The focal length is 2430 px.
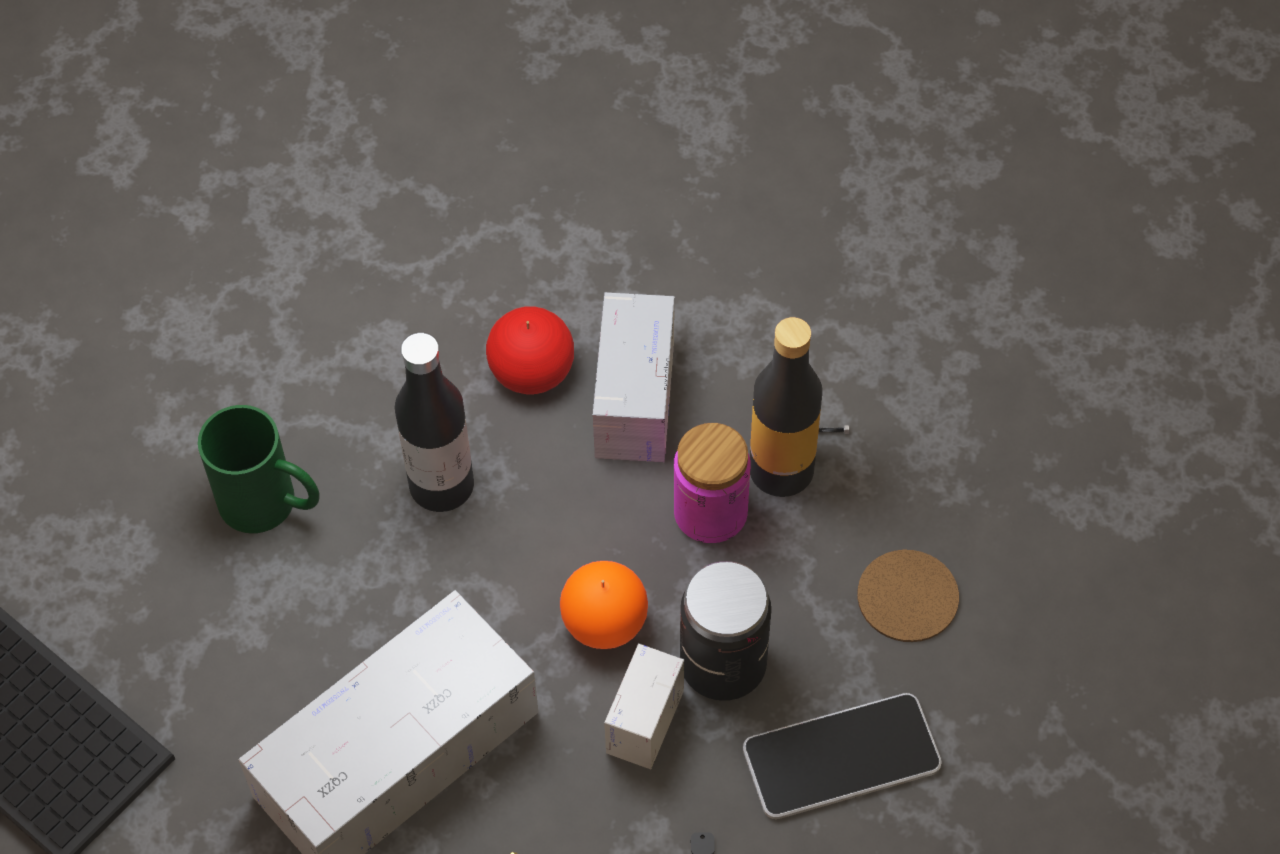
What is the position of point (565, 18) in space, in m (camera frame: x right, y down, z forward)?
(-0.077, -0.422, 2.514)

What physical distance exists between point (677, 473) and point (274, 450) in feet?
1.159

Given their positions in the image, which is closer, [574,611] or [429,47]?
[574,611]

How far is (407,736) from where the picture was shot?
201.5 centimetres

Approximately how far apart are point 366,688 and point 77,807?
0.881ft

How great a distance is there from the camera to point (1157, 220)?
2378 mm

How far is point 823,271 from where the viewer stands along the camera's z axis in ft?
7.712

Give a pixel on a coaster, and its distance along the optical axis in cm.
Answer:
[908, 595], 216.8 cm

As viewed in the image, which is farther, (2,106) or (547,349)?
(2,106)

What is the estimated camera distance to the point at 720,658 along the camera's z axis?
204.2 centimetres

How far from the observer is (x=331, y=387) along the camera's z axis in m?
2.288

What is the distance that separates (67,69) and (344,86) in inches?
11.25

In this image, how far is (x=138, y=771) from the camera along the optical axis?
6.806 ft

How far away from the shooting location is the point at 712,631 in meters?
2.013

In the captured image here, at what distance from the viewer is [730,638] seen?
201.5 cm

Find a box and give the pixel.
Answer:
[392, 732]

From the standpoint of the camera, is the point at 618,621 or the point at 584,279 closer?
the point at 618,621

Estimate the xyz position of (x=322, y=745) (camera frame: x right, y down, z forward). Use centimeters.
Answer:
(-26.3, 26.3, 201.2)

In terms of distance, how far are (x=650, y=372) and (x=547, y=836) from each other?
0.430m
